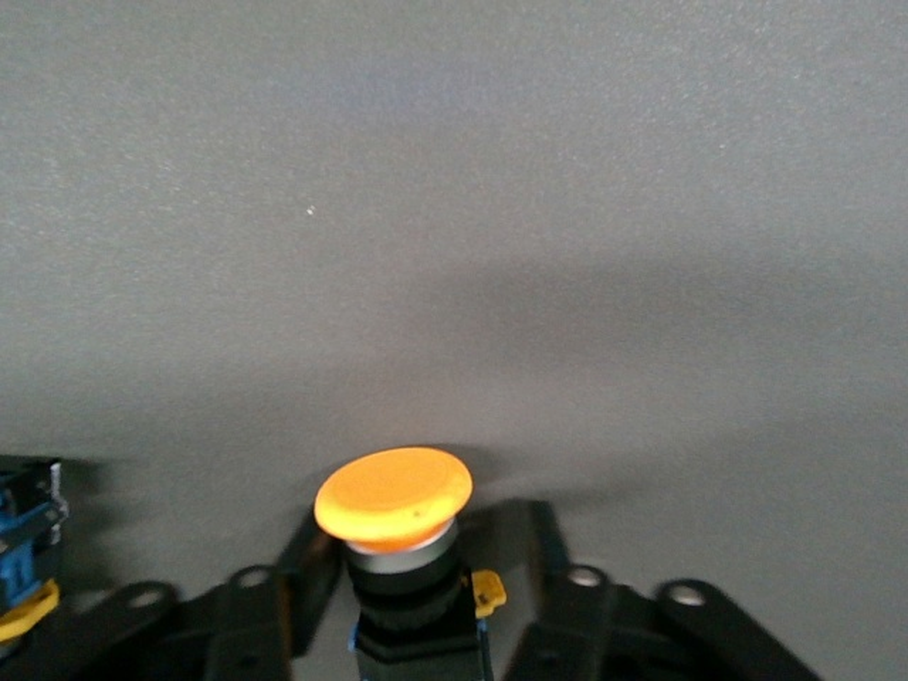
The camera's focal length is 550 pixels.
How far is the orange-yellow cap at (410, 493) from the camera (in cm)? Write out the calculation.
Physical size ≈ 3.9 cm
Edges: (323, 528), (468, 470)
Apparent size = √((468 − 323)² + (528 − 470)²) = 156 px
Depth = focal length × physical size / apparent size = 550 × 3.9 / 156 = 13.8 cm
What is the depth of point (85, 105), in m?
0.136
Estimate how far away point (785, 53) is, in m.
0.143
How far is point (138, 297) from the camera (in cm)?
14.6
